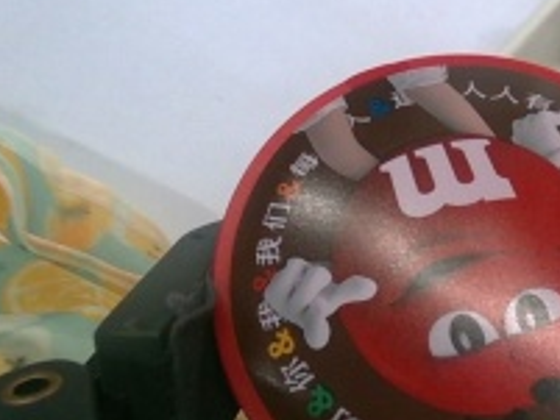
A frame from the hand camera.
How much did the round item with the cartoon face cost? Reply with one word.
Unknown
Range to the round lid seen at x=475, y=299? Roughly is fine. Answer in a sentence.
The distance from the camera to the round lid seen at x=475, y=299 is 7cm.
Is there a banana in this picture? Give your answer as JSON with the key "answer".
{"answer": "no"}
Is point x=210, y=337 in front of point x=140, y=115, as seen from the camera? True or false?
true
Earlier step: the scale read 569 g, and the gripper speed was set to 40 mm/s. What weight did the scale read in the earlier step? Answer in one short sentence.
The scale read 569 g.
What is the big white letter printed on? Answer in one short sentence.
The white letter is on the red cartoon character.
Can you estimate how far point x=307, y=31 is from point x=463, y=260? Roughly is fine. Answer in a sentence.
The distance separating point x=463, y=260 and point x=307, y=31 is roughly 21cm.
